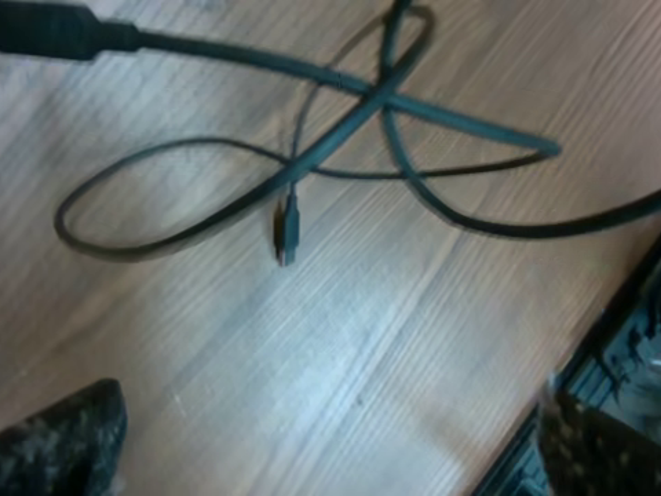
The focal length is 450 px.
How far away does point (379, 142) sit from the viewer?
0.320 meters

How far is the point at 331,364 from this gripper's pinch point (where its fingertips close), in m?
0.245

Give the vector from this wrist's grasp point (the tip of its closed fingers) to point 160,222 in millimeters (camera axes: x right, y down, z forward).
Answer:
(-103, -49, 176)

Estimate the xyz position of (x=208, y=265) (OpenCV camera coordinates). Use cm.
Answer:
(-7.8, 1.1, 28.7)

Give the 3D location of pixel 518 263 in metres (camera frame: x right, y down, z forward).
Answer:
(0.166, 0.014, 0.392)

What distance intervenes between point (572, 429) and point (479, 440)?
370 mm

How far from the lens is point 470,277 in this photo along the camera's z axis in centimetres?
37.3

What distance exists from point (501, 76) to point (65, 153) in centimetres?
31.3

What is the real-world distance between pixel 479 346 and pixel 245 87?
0.285m

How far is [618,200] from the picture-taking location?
43.1 centimetres

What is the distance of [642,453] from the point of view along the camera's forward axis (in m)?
0.065

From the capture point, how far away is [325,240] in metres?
0.316

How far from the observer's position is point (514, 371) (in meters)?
0.412

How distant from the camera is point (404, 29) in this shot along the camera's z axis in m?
0.313

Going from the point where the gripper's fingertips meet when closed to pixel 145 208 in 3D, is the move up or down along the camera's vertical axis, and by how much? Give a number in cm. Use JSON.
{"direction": "up", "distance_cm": 5.7}

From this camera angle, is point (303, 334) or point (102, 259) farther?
point (303, 334)

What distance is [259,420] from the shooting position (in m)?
0.319

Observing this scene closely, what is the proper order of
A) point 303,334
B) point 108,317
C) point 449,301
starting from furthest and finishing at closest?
point 449,301 → point 303,334 → point 108,317

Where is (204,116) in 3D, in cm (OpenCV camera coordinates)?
(-7.6, -7.9, 27.2)

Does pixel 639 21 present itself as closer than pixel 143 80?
No

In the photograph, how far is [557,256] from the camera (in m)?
0.410

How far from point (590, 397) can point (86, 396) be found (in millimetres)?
478

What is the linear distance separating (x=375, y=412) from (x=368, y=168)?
19.2 centimetres

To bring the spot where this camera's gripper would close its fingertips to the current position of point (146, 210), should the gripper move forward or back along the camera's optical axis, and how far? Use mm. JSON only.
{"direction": "forward", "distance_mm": 172}

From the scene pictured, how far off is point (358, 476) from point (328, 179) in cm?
23.9

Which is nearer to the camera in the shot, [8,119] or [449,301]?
[8,119]

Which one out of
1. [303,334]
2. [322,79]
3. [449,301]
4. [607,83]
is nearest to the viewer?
[322,79]
